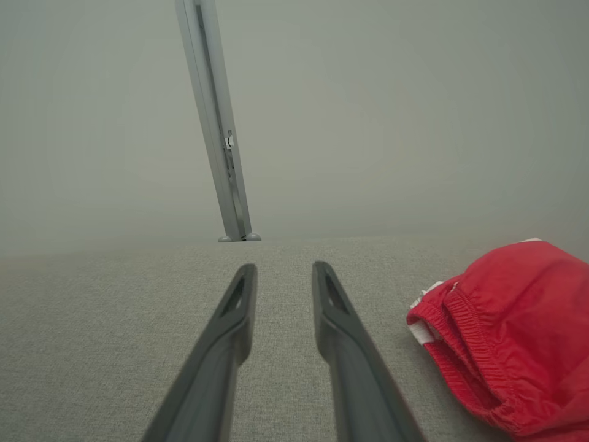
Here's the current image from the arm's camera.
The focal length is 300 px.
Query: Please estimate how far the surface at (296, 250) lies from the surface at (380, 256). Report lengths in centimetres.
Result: 12.2 centimetres
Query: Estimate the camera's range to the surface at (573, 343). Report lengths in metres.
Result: 0.197 metres
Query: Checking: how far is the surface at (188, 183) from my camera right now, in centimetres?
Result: 75.2 centimetres
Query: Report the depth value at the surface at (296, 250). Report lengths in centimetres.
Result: 45.5 centimetres
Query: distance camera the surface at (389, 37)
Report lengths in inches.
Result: 23.6 inches
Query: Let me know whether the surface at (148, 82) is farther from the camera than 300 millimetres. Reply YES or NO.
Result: YES
